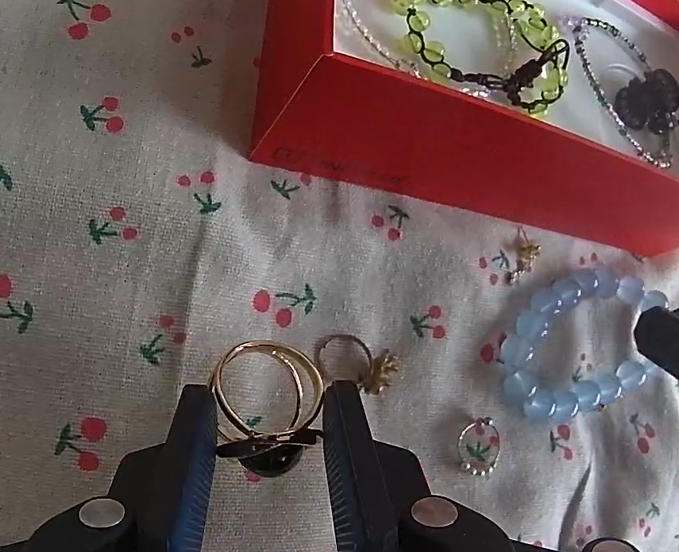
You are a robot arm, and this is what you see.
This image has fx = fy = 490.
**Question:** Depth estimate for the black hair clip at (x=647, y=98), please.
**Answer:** I'd estimate 18.8 centimeters.

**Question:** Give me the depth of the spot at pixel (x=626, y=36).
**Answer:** Somewhere near 20.2 centimeters.

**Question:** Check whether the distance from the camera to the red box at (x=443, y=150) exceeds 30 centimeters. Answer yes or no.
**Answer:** No.

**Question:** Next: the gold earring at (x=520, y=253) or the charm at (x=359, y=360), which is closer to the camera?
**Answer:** The nearer one is the charm.

